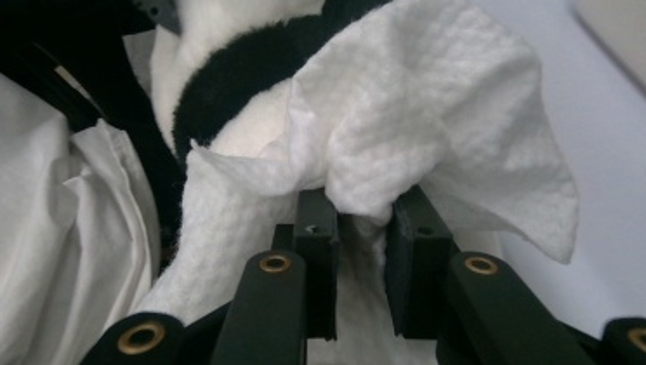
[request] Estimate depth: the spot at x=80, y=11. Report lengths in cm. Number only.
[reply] 42.3
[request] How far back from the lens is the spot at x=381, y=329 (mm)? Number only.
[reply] 96
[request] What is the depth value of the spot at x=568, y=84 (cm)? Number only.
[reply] 25.8
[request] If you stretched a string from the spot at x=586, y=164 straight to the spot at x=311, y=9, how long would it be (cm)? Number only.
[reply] 18.7
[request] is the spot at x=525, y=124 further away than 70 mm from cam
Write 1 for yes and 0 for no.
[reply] 1
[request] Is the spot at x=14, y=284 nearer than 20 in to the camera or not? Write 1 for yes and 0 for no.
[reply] 1
